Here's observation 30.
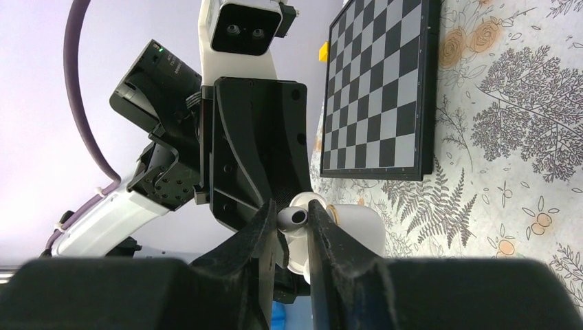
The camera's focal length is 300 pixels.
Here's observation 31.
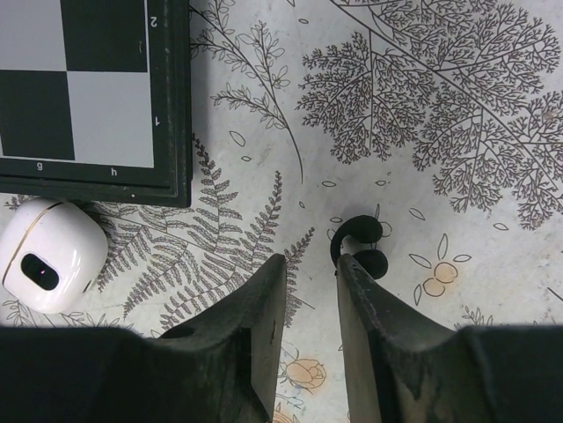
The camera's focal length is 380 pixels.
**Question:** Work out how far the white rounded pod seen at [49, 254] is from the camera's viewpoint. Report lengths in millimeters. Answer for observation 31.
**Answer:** 175

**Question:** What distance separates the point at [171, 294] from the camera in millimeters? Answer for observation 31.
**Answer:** 190

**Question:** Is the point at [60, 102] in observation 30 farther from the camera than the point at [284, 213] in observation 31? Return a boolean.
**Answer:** True

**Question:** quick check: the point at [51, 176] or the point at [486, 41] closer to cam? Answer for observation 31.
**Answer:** point at [486, 41]

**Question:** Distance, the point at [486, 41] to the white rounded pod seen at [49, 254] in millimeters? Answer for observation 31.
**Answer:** 199

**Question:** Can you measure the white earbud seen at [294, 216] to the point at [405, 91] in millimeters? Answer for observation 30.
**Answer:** 253

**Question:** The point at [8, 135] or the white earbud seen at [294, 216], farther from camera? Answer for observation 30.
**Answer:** point at [8, 135]

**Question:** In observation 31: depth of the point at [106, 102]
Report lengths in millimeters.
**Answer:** 155

